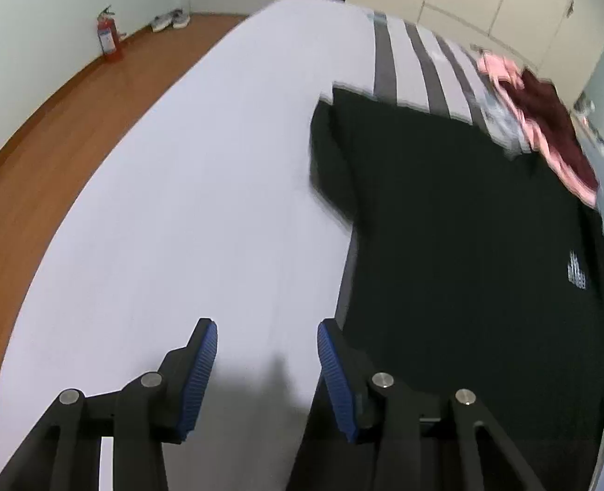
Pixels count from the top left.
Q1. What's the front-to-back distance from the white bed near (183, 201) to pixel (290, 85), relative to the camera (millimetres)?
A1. Something like 144 millimetres.

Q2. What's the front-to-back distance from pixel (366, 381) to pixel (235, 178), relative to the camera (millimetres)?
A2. Something like 244 millimetres.

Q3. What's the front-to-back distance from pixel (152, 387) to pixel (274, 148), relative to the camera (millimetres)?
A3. Something like 293 millimetres.

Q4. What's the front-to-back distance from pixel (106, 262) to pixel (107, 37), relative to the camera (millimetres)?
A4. Something like 1080 millimetres.

